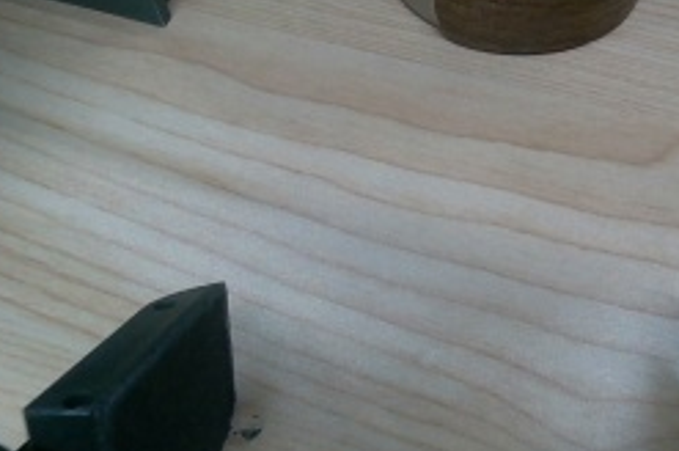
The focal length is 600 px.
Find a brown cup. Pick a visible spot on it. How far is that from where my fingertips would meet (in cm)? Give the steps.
Where the fingertips would meet: at (456, 328), depth ≈ 11.2 cm
Brown cup: at (509, 9), depth ≈ 12.9 cm
Forward = object depth − fingertip depth = 12.9 − 11.2 = 1.7 cm
Right of the fingertips ≈ 1.3 cm
Down from the fingertips ≈ -6.8 cm
Total distance = √(forward² + right² + down²) = √(1.7² + 1.3² + (-6.8)²) = 7.1 cm
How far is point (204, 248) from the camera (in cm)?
11.8
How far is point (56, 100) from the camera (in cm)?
13.7
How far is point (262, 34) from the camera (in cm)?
14.6
